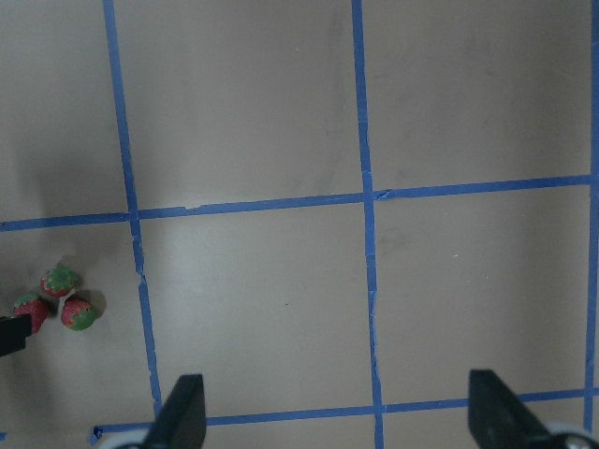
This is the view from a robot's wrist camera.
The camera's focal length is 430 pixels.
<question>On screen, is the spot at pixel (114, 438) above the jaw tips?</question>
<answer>no</answer>
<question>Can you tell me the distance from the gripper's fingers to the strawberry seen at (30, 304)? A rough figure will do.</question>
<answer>40 centimeters</answer>
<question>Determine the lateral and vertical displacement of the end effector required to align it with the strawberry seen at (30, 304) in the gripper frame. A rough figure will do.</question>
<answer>left 29 centimeters, then down 5 centimeters</answer>
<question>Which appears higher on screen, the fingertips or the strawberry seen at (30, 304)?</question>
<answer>the strawberry seen at (30, 304)</answer>
